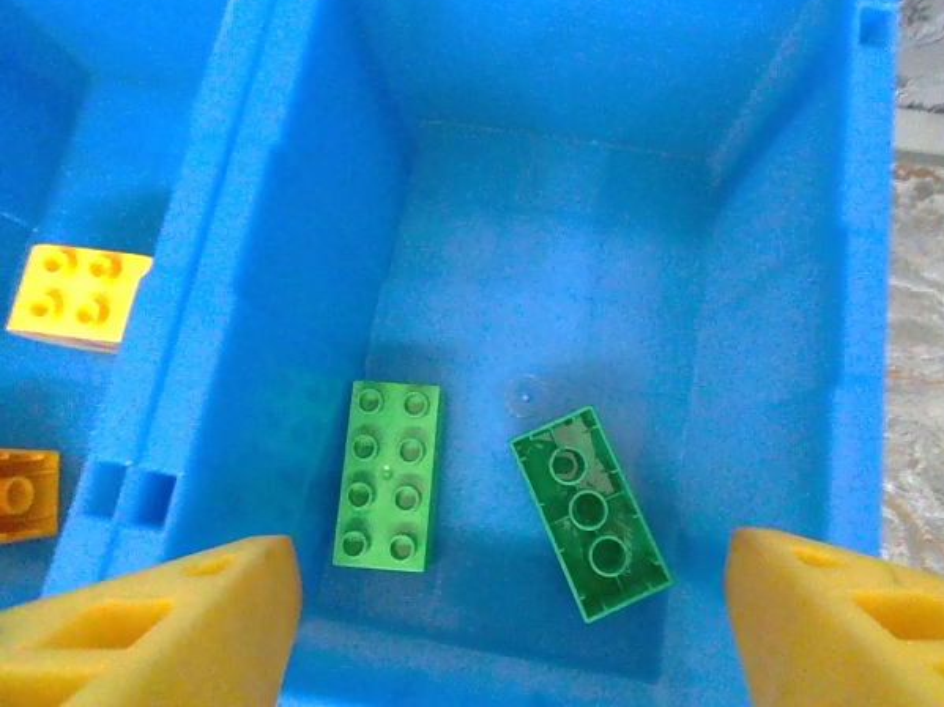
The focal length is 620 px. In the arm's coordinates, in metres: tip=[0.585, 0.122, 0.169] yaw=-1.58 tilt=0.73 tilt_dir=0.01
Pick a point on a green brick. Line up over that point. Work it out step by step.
Green brick: at (604, 545)
Spot straight below the gripper: (519, 531)
Error right in the picture ≈ 0.029 m
Error up in the picture ≈ -0.004 m
Picture right, in the arm's axes = (cos(yaw), sin(yaw)) = (cos(-1.58), sin(-1.58)) = (-0.009, -1.000)
Picture up, in the arm's axes = (-sin(yaw), cos(yaw)) = (1.000, -0.009)
Move = error right × picture right + error up × picture up = 0.029 × (-0.009, -1.000) + (-0.004) × (1.000, -0.009) = (-0.004, -0.029) m
New position = tip + move = (0.585, 0.122) + (-0.004, -0.029) = (0.581, 0.093) m
Distance to move = √((-0.004)² + (-0.029)²) = 0.029 m
Lined up before the move (within 0.02 m)? 0.029 ≥ 0.02, so no
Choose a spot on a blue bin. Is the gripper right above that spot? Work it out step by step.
Blue bin: at (541, 186)
Spot straight below the gripper: (519, 531)
Error right in the picture ≈ 0.013 m
Error up in the picture ≈ 0.137 m
Picture right, in the arm's axes = (cos(yaw), sin(yaw)) = (cos(-1.58), sin(-1.58)) = (-0.009, -1.000)
Picture up, in the arm's axes = (-sin(yaw), cos(yaw)) = (1.000, -0.009)
Move = error right × picture right + error up × picture up = 0.013 × (-0.009, -1.000) + 0.137 × (1.000, -0.009) = (0.137, -0.014) m
New position = tip + move = (0.585, 0.122) + (0.137, -0.014) = (0.722, 0.108) m
Distance to move = √(0.137² + (-0.014)²) = 0.138 m
Lined up (within 0.02 m)? 0.138 ≥ 0.02, so no
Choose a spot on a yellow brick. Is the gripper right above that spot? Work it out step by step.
Yellow brick: at (79, 290)
Spot straight below the gripper: (519, 531)
Error right in the picture ≈ -0.150 m
Error up in the picture ≈ 0.083 m
Picture right, in the arm's axes = (cos(yaw), sin(yaw)) = (cos(-1.58), sin(-1.58)) = (-0.009, -1.000)
Picture up, in the arm's axes = (-sin(yaw), cos(yaw)) = (1.000, -0.009)
Move = error right × picture right + error up × picture up = -0.150 × (-0.009, -1.000) + 0.083 × (1.000, -0.009) = (0.084, 0.149) m
New position = tip + move = (0.585, 0.122) + (0.084, 0.149) = (0.669, 0.271) m
Distance to move = √(0.084² + 0.149²) = 0.171 m
Lined up (within 0.02 m)? 0.171 ≥ 0.02, so no
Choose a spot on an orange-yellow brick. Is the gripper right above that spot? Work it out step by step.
Orange-yellow brick: at (29, 471)
Spot straight below the gripper: (519, 531)
Error right in the picture ≈ -0.179 m
Error up in the picture ≈ 0.024 m
Picture right, in the arm's axes = (cos(yaw), sin(yaw)) = (cos(-1.58), sin(-1.58)) = (-0.009, -1.000)
Picture up, in the arm's axes = (-sin(yaw), cos(yaw)) = (1.000, -0.009)
Move = error right × picture right + error up × picture up = -0.179 × (-0.009, -1.000) + 0.024 × (1.000, -0.009) = (0.026, 0.179) m
New position = tip + move = (0.585, 0.122) + (0.026, 0.179) = (0.611, 0.301) m
Distance to move = √(0.026² + 0.179²) = 0.181 m
Lined up (within 0.02 m)? 0.181 ≥ 0.02, so no
